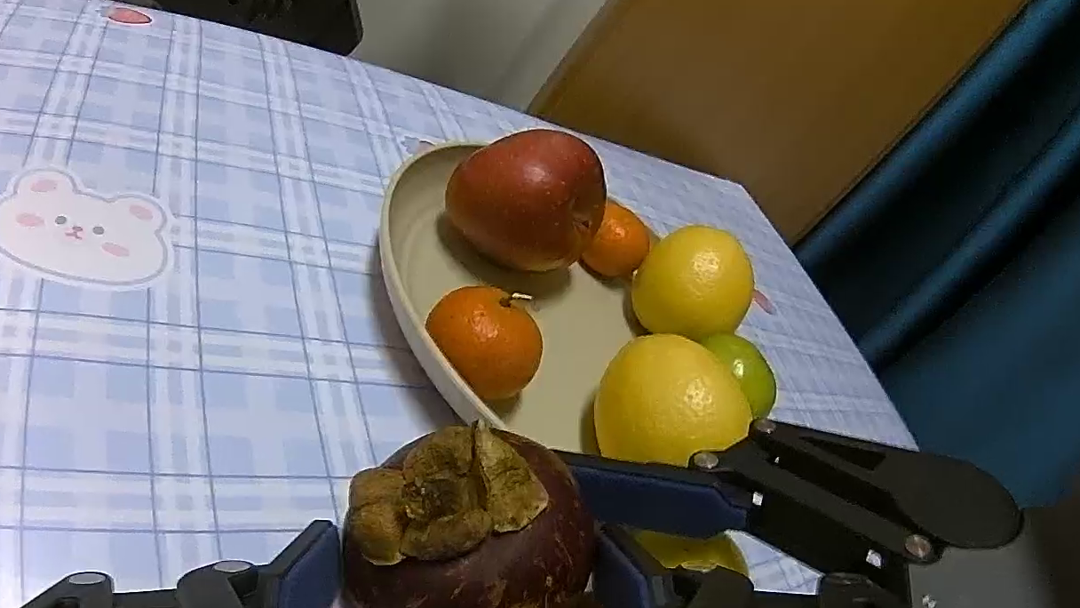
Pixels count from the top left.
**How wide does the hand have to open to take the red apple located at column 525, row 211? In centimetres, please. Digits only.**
6.1

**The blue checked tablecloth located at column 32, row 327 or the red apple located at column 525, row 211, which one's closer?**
blue checked tablecloth

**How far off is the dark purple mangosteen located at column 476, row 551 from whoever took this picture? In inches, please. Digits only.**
5.1

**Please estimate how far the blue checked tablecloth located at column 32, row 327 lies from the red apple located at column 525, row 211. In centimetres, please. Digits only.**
17.6

